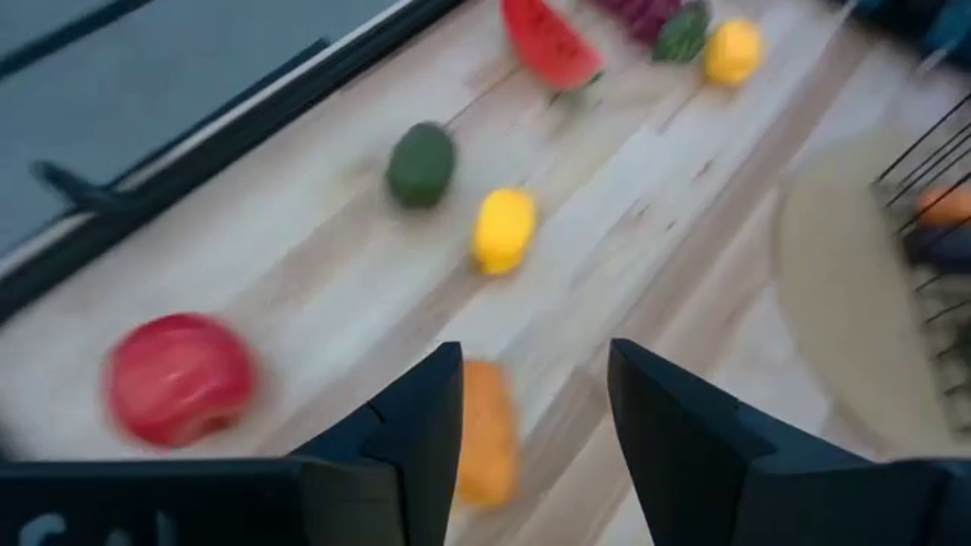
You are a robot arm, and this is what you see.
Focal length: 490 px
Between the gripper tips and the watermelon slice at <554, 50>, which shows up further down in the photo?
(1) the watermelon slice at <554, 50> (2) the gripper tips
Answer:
(2) the gripper tips
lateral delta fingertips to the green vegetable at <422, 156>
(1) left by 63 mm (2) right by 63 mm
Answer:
(1) left by 63 mm
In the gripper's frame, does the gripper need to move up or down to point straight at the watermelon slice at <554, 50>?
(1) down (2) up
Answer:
(2) up
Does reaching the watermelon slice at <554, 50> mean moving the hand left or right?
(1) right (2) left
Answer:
(1) right
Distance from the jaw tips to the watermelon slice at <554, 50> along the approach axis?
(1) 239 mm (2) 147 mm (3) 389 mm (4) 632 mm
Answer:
(3) 389 mm
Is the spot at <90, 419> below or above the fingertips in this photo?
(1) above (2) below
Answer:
(2) below
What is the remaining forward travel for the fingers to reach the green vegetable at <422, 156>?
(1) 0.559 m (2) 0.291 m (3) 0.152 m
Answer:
(2) 0.291 m
